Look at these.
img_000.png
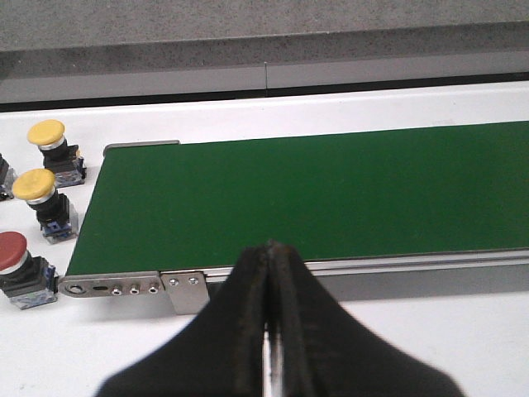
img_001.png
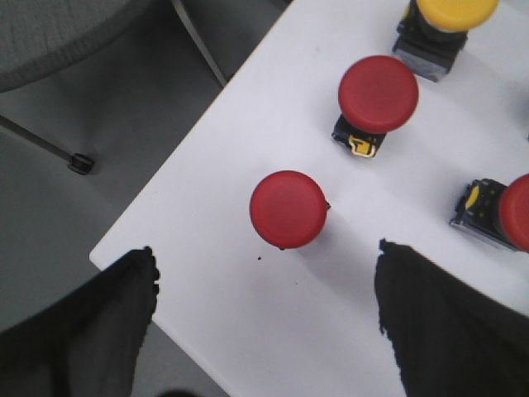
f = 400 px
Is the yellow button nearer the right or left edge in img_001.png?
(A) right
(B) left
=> (A)
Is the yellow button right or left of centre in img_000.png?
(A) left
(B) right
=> (A)
